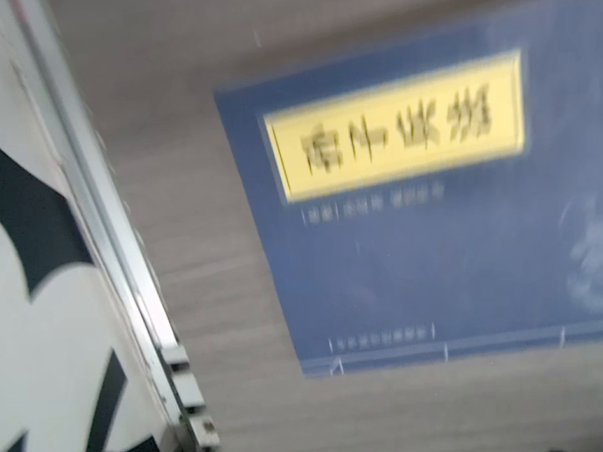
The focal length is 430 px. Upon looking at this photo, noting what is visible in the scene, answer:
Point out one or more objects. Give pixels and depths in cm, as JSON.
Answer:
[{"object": "navy book", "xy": [495, 167], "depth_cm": 15.5}]

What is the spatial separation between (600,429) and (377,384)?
10.8cm

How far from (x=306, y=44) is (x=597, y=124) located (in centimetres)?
10.8

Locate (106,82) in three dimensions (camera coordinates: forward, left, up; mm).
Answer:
(186, 81, 56)

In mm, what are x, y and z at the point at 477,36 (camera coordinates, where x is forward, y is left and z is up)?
(141, -60, 59)

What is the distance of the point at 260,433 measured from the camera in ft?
0.771

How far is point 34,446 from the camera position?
22.1cm

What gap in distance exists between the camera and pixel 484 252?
16.7 cm

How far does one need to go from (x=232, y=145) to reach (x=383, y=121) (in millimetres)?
59

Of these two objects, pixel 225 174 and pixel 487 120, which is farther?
pixel 225 174

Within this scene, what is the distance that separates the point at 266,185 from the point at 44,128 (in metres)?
0.158

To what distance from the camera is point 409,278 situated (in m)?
0.177

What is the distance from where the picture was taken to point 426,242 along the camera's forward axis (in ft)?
0.557

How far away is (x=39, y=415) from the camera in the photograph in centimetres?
22.6

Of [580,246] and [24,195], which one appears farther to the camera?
[24,195]

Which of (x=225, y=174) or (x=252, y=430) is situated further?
(x=252, y=430)

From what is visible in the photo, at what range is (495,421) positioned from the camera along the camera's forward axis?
0.671 ft

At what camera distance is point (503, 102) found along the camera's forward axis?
0.147 m
